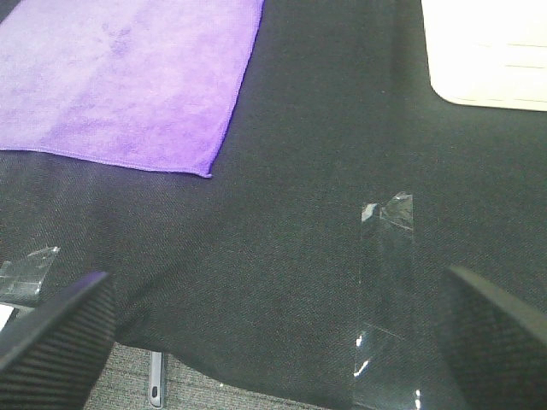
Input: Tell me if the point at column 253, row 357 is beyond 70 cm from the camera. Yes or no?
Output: no
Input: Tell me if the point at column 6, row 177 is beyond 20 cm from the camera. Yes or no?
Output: yes
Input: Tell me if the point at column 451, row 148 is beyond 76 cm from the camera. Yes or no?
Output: no
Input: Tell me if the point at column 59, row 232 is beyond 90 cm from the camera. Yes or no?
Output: no
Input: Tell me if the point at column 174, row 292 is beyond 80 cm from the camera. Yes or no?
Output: no
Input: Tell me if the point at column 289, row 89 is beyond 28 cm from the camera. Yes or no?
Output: yes
